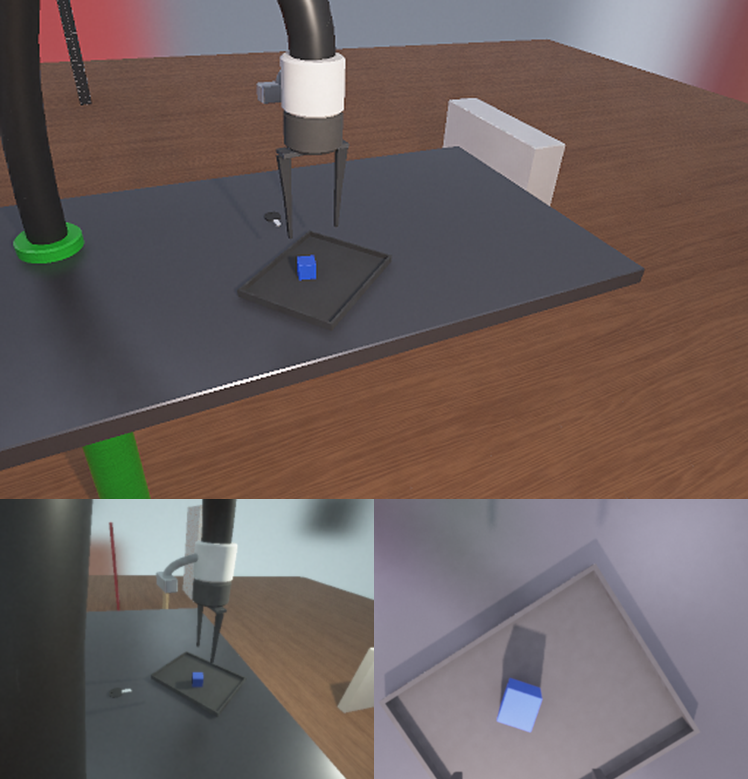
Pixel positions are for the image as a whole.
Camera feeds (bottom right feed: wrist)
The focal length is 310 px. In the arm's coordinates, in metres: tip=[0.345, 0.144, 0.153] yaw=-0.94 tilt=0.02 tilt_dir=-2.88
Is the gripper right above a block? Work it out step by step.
Block: at (520, 704)
Where the gripper would land: (526, 728)
Gap right in the image ≈ -0.004 m
Gap up in the image ≈ 0.017 m
Image right, in the arm's axes = (cos(yaw), sin(yaw)) = (cos(-0.94), sin(-0.94)) = (0.590, -0.808)
Image up, in the arm's axes = (-sin(yaw), cos(yaw)) = (0.808, 0.590)
Move = gap right · image right + gap up · image up = -0.004 · (0.590, -0.808) + 0.017 · (0.808, 0.590) = (0.011, 0.013) m
New position = tip + move = (0.345, 0.144) + (0.011, 0.013) = (0.356, 0.157) m
Distance to move = √(0.011² + 0.013²) = 0.017 m
Lined up (within 0.02 m)? 0.017 < 0.02, so yes
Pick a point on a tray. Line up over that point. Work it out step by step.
Tray: at (578, 711)
Where the gripper would land: (526, 728)
Gap right in the image ≈ 0.041 m
Gap up in the image ≈ 0.001 m
Image right, in the arm's axes = (cos(yaw), sin(yaw)) = (cos(-0.94), sin(-0.94)) = (0.590, -0.808)
Image up, in the arm's axes = (-sin(yaw), cos(yaw)) = (0.808, 0.590)
Move = gap right · image right + gap up · image up = 0.041 · (0.590, -0.808) + 0.001 · (0.808, 0.590) = (0.025, -0.033) m
New position = tip + move = (0.345, 0.144) + (0.025, -0.033) = (0.370, 0.111) m
Distance to move = √(0.025² + (-0.033)²) = 0.041 m
Lined up before the move (within 0.02 m)? 0.041 ≥ 0.02, so no
